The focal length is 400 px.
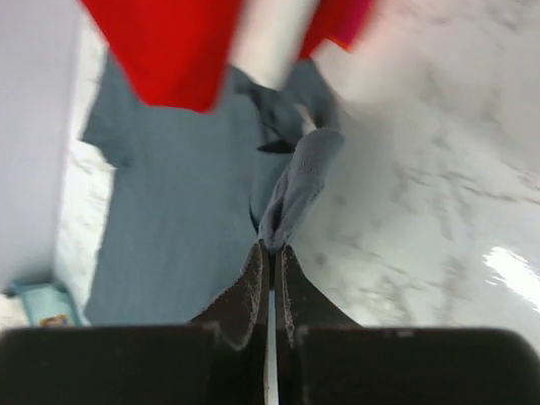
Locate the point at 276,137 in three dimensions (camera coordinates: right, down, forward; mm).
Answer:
(4, -47, 284)

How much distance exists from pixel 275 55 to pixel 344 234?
13.6 cm

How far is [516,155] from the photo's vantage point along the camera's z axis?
0.184 metres

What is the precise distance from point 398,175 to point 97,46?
444 millimetres

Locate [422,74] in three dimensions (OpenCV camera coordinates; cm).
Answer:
(8.2, -6.9, 20.9)

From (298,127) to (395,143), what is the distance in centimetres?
7.0

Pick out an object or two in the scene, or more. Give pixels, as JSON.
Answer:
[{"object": "bunched fabric", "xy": [296, 183]}]

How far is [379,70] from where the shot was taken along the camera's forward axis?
0.747 ft

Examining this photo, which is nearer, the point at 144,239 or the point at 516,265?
the point at 516,265

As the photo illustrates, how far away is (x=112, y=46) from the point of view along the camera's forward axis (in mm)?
202

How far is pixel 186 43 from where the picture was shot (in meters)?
0.168

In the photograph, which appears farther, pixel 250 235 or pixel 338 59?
pixel 250 235

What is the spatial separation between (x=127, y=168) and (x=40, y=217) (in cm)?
36.5

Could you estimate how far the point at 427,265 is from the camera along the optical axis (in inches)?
8.91

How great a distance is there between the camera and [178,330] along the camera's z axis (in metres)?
0.034

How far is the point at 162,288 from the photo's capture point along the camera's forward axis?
466 millimetres

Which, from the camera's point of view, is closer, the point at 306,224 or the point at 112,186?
the point at 306,224

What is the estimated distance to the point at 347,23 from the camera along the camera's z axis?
20.4 centimetres
